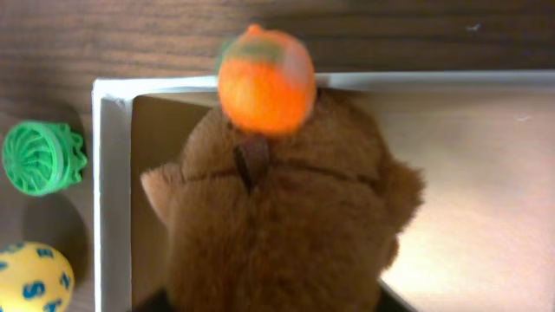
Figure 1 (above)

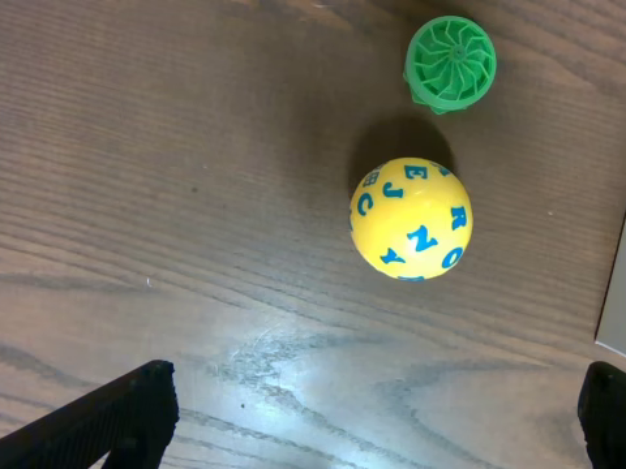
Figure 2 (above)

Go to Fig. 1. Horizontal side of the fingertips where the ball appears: left
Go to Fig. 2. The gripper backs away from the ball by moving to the left.
